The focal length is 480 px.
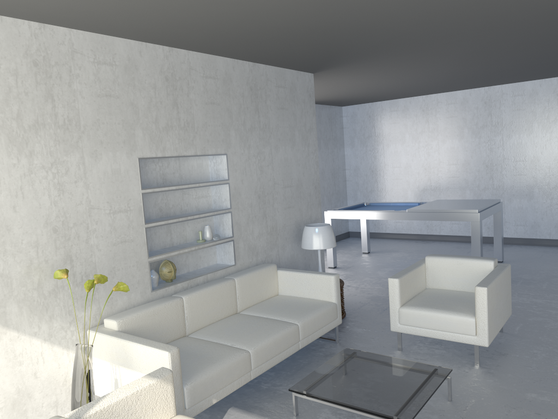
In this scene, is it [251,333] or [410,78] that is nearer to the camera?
[251,333]

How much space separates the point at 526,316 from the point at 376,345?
1530 mm

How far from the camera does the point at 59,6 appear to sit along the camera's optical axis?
2.63m

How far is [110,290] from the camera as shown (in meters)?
3.28

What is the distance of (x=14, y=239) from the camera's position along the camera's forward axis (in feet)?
9.12

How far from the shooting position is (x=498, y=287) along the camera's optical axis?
3697 millimetres

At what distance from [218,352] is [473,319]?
1.83m

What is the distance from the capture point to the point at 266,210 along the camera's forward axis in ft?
15.2

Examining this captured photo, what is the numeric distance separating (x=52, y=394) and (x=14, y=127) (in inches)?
63.7

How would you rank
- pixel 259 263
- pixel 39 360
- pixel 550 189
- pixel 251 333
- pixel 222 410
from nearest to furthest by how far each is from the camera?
pixel 39 360, pixel 222 410, pixel 251 333, pixel 259 263, pixel 550 189

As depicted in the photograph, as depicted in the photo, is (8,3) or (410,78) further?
(410,78)

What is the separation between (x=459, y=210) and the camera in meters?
5.74

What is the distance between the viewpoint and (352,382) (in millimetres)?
3001

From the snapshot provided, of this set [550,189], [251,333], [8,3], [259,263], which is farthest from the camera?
[550,189]

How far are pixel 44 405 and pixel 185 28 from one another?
8.30 ft

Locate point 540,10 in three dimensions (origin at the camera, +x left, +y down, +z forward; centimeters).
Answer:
(-182, -139, 337)

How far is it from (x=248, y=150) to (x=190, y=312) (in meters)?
1.61

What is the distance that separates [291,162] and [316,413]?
2624 millimetres

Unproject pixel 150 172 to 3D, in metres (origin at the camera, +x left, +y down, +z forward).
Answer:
(1.02, -0.29, 3.81)

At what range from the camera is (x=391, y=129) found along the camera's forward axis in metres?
8.61

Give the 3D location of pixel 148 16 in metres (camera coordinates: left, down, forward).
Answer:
(0.78, -1.16, 2.90)

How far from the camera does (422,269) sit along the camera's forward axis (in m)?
4.23

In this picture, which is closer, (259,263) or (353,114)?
(259,263)
